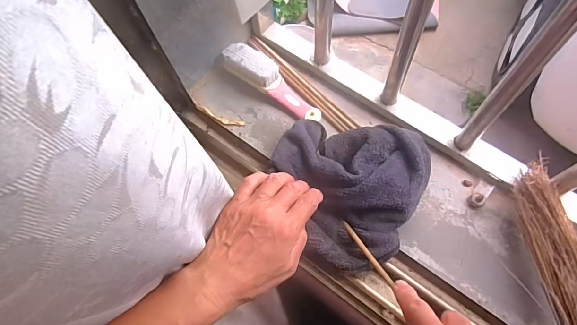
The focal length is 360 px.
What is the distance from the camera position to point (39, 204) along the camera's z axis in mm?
105

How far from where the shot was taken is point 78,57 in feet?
0.35

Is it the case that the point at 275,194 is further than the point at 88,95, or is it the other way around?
the point at 275,194

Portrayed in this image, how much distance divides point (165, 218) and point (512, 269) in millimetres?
388

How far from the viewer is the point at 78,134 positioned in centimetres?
11.1

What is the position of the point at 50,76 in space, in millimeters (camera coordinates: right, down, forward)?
(-61, -22, 95)

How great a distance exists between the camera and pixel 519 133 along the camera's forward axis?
1.31 m

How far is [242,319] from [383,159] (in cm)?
23.8

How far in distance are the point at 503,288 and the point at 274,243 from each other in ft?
0.86

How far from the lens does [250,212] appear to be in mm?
339

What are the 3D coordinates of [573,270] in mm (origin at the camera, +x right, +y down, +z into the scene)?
(278, 106, 342)

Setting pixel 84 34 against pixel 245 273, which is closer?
pixel 84 34

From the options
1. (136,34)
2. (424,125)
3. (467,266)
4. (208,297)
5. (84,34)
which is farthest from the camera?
(424,125)

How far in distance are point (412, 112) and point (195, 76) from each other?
0.29m

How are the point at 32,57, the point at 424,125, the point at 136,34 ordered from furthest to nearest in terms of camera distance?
1. the point at 424,125
2. the point at 136,34
3. the point at 32,57

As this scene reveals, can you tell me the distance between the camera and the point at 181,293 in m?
0.31

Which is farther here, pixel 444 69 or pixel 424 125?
pixel 444 69

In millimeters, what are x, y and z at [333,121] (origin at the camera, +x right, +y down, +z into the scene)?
(60, -55, 478)

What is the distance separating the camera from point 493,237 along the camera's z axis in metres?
0.41

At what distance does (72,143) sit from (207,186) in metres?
0.17

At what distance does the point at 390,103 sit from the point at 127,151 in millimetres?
387

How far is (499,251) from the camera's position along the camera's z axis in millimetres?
402

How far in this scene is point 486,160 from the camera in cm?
43.6
